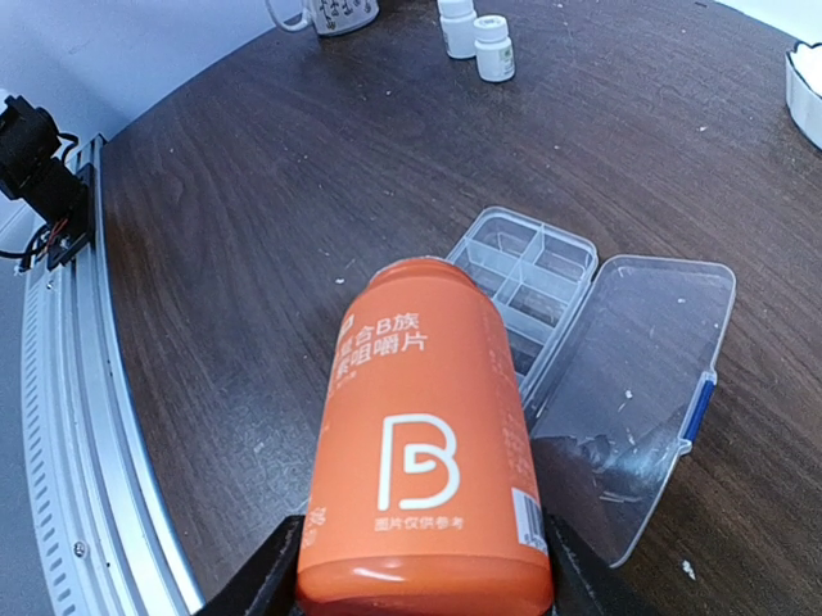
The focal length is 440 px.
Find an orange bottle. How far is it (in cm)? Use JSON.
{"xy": [424, 519], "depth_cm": 6.5}
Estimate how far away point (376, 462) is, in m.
0.075
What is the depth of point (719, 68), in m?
0.278
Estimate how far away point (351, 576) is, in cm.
6.0
